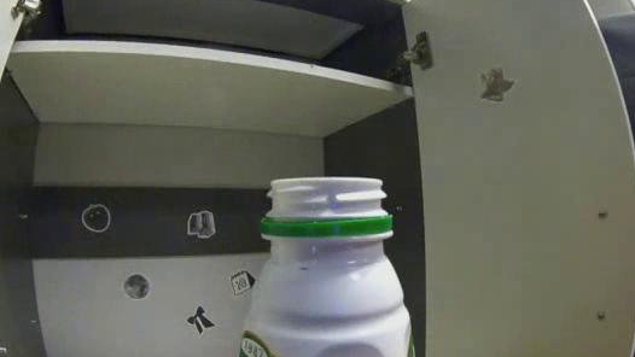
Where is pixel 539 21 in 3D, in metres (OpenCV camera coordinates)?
(0.214, -0.184, 0.308)

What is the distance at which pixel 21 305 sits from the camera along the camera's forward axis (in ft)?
1.15

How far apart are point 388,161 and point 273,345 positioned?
18.27 inches

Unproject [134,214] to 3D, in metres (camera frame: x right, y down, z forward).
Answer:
(-0.274, 0.054, 0.530)

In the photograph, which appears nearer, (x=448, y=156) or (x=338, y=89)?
(x=448, y=156)

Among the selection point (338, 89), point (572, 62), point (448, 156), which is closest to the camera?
point (572, 62)

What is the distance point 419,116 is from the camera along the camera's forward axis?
0.46 meters

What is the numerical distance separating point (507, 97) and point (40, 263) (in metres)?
0.65

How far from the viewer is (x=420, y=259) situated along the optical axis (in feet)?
1.50

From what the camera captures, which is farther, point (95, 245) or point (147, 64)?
point (95, 245)

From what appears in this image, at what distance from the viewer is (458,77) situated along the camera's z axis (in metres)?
0.41

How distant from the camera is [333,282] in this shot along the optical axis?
9.4cm

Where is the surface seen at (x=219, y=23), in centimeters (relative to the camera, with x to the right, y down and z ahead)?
(-15.7, -28.7, 56.5)

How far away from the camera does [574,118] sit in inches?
11.10

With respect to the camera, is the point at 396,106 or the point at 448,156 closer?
the point at 448,156

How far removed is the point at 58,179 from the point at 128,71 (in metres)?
0.25

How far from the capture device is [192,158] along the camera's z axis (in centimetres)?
59.1

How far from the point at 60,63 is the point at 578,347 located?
23.08 inches

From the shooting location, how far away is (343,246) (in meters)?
0.10

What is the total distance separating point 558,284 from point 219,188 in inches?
19.54

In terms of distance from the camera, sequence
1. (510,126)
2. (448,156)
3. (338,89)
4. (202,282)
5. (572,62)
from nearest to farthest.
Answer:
1. (572,62)
2. (510,126)
3. (448,156)
4. (338,89)
5. (202,282)

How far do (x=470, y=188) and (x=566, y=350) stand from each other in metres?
0.21

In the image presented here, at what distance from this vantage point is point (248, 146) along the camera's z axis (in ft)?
2.10
